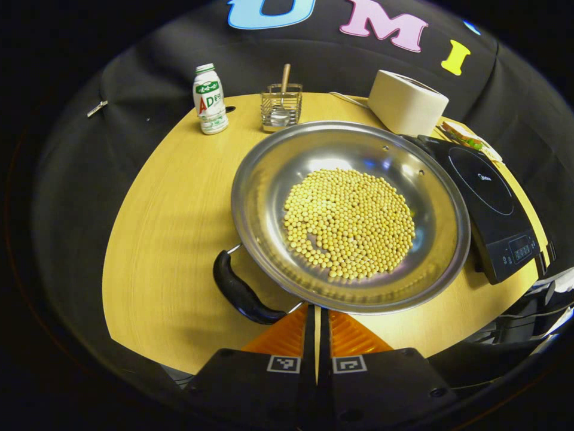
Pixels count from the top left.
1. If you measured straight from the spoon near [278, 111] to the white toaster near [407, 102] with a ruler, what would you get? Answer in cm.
Estimated: 28.0 centimetres.
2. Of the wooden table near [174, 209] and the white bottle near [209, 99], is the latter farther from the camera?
yes
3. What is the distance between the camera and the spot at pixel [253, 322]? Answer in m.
The spot at pixel [253, 322] sits about 0.173 metres away.
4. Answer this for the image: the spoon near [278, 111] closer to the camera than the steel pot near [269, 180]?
no
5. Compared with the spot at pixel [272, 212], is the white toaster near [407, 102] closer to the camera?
no
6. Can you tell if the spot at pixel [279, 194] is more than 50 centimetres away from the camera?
no
